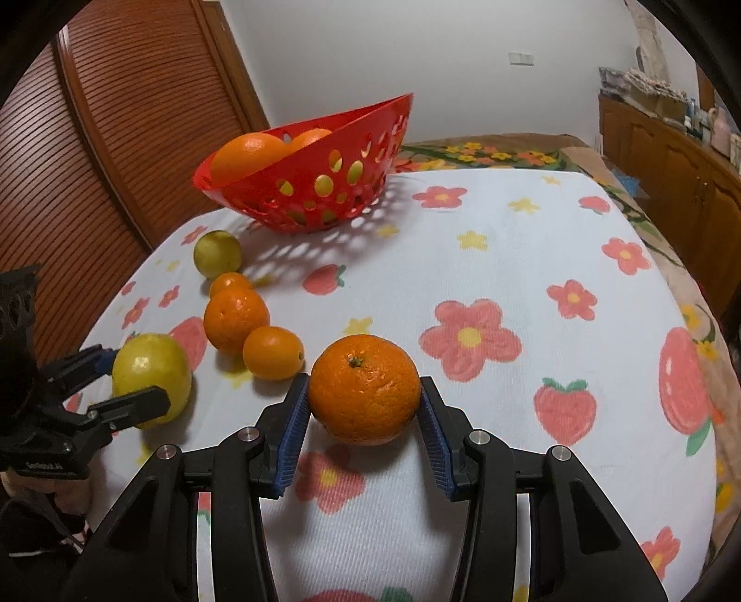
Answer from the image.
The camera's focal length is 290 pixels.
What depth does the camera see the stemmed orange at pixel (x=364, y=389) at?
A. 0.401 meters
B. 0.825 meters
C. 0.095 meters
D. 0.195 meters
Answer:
C
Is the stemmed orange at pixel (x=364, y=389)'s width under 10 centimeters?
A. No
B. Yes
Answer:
B
